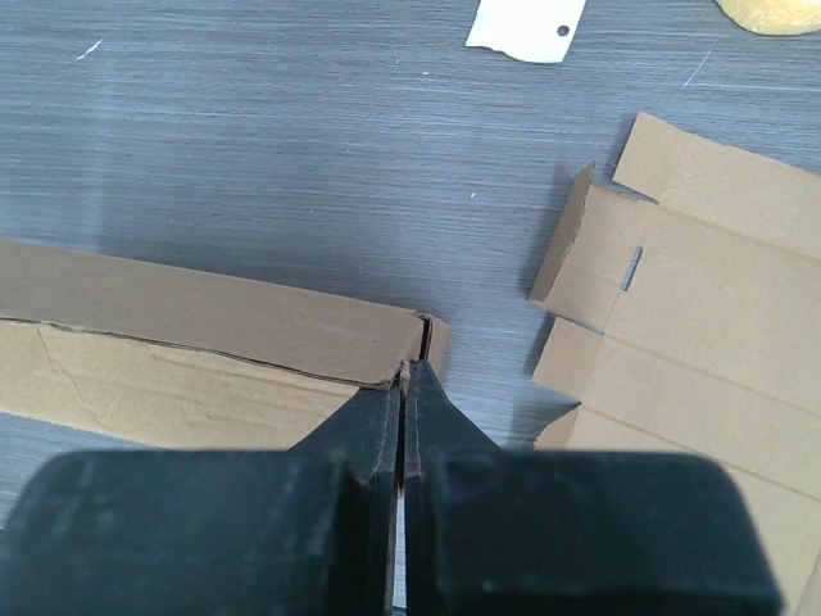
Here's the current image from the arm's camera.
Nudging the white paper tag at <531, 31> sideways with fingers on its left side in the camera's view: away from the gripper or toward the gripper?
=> Away from the gripper.
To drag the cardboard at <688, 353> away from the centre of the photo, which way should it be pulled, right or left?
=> Right.
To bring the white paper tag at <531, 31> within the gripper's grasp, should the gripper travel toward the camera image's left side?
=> No.
